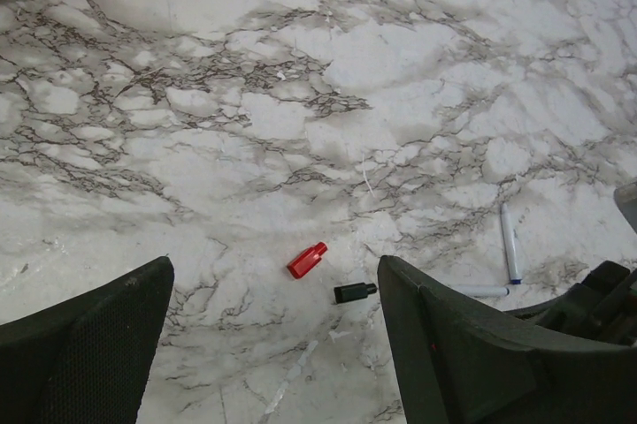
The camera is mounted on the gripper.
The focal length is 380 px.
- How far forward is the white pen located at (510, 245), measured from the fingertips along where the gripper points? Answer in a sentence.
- It's 5.5 inches.
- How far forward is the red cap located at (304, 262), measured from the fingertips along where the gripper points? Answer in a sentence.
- It's 3.1 inches.
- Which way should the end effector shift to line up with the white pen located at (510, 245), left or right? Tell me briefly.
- Right.
